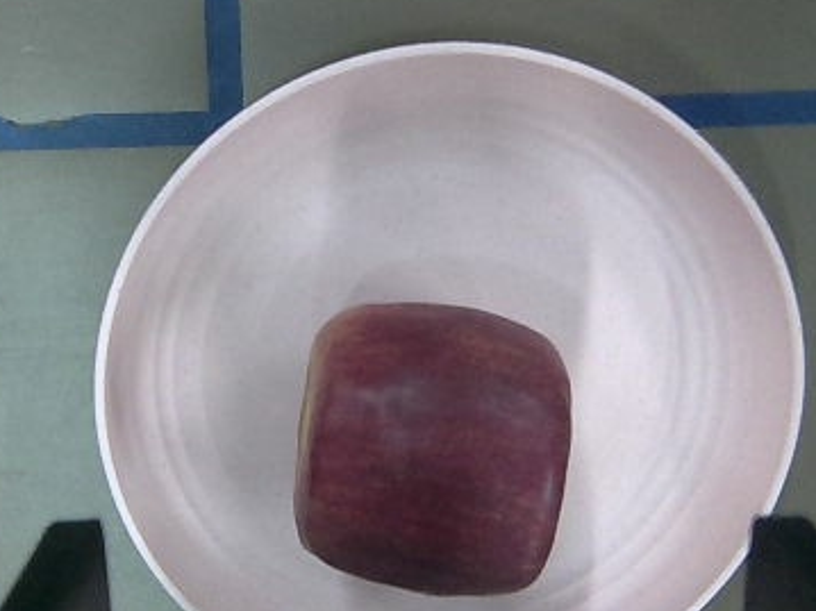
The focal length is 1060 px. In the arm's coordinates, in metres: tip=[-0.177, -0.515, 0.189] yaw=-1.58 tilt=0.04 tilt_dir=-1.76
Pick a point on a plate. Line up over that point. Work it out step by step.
Plate: at (494, 178)
Going straight down, the gripper lands at: (391, 368)
Offset right in the picture ≈ 0.033 m
Offset up in the picture ≈ 0.037 m
Picture right, in the arm's axes = (cos(yaw), sin(yaw)) = (cos(-1.58), sin(-1.58)) = (-0.009, -1.000)
Picture up, in the arm's axes = (-sin(yaw), cos(yaw)) = (1.000, -0.009)
Move = offset right × picture right + offset up × picture up = 0.033 × (-0.009, -1.000) + 0.037 × (1.000, -0.009) = (0.037, -0.033) m
Target = tip + move = (-0.177, -0.515) + (0.037, -0.033) = (-0.140, -0.548) m
Distance to move = √(0.037² + (-0.033)²) = 0.050 m
Lined up before moving (within 0.02 m)? 0.050 ≥ 0.02, so no
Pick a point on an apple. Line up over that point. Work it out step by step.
Apple: at (437, 405)
Going straight down, the gripper lands at: (391, 368)
Offset right in the picture ≈ 0.011 m
Offset up in the picture ≈ -0.008 m
Picture right, in the arm's axes = (cos(yaw), sin(yaw)) = (cos(-1.58), sin(-1.58)) = (-0.009, -1.000)
Picture up, in the arm's axes = (-sin(yaw), cos(yaw)) = (1.000, -0.009)
Move = offset right × picture right + offset up × picture up = 0.011 × (-0.009, -1.000) + (-0.008) × (1.000, -0.009) = (-0.008, -0.011) m
Target = tip + move = (-0.177, -0.515) + (-0.008, -0.011) = (-0.185, -0.526) m
Distance to move = √((-0.008)² + (-0.011)²) = 0.014 m
Lined up before moving (within 0.02 m)? 0.014 < 0.02, so yes
